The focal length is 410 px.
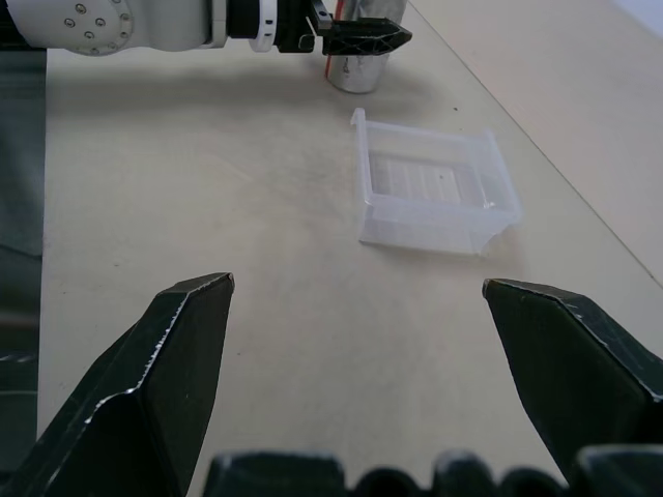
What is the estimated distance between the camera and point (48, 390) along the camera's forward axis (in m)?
0.20

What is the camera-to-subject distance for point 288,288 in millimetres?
256

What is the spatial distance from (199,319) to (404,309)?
199 mm

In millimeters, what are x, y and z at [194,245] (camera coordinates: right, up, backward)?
(-84, 0, -262)

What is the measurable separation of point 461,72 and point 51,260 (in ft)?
1.39

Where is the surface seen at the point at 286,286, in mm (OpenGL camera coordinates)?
(-25, -25, -256)

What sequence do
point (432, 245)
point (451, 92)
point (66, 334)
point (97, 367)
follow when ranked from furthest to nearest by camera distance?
point (451, 92)
point (432, 245)
point (66, 334)
point (97, 367)

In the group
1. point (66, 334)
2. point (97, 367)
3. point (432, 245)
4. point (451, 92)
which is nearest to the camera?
point (97, 367)

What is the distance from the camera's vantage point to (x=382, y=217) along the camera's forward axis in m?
0.28

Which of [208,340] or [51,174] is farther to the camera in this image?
[51,174]

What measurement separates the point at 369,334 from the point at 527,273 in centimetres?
13.3

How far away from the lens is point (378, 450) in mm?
207

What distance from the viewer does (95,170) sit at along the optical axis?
28.1 centimetres

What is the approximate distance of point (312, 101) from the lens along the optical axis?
1.217 feet

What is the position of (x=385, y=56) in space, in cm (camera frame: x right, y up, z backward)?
(5.3, 16.8, -36.3)

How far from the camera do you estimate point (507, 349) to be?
3.67 inches

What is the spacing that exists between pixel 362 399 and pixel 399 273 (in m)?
0.09

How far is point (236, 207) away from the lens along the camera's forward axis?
28.7 cm

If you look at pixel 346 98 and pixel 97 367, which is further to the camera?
pixel 346 98

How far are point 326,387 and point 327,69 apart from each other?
292mm

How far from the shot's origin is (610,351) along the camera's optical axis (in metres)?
0.06

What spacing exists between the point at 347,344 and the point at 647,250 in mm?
277

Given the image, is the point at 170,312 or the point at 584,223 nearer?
the point at 170,312
